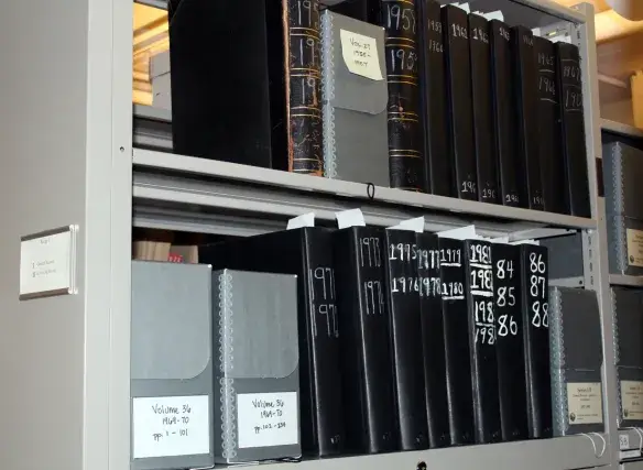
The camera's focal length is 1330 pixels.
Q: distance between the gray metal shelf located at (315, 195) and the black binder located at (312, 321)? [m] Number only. 0.24
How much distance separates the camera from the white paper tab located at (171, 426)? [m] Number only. 1.74
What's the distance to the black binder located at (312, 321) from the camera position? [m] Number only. 1.94
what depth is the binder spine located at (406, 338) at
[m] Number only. 2.02
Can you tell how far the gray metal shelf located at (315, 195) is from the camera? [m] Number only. 2.09
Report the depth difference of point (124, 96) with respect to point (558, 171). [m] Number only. -0.68
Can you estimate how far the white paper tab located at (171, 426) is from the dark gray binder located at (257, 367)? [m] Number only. 0.16
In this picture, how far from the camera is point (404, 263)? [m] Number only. 2.04
